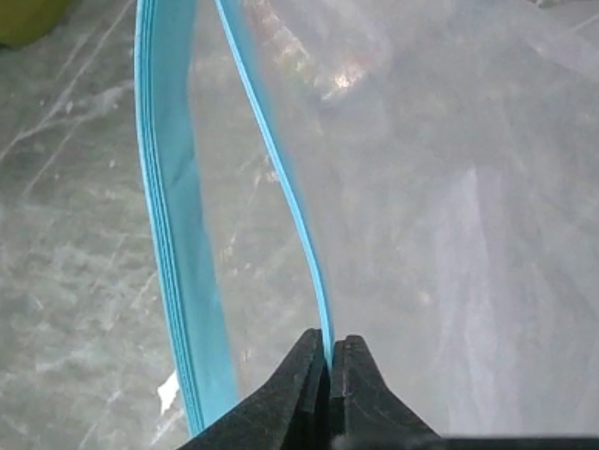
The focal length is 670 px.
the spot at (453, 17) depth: 14 in.
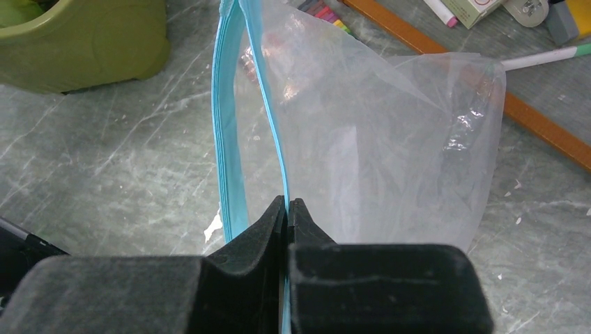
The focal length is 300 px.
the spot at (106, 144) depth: 17 in.
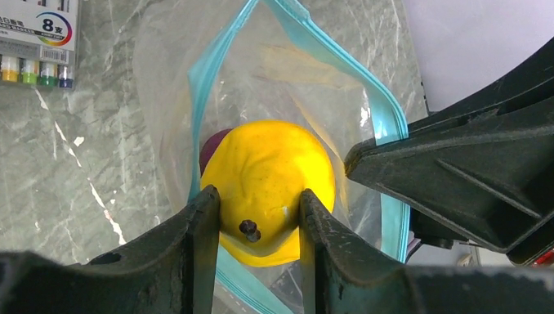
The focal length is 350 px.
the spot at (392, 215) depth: 7 in.
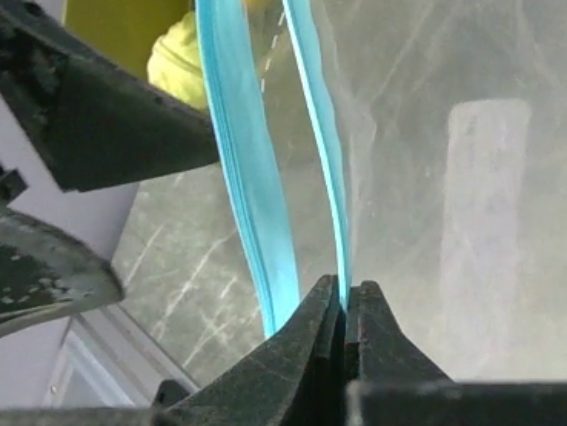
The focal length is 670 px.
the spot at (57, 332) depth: 31 in.
